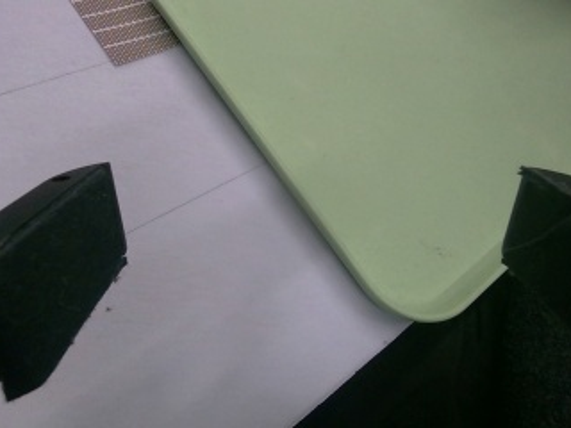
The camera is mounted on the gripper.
how much further is the spot at pixel 414,173 than the spot at pixel 220,239 from the cam
(in millimeters) Format: JSON
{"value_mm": 38}
how much further is the spot at pixel 206,353 than the spot at pixel 99,239 from the cam
(in millimeters) Format: JSON
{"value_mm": 78}
how much further is the spot at pixel 439,107 than the spot at pixel 291,257 from the cam
(in millimeters) Format: JSON
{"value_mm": 60}
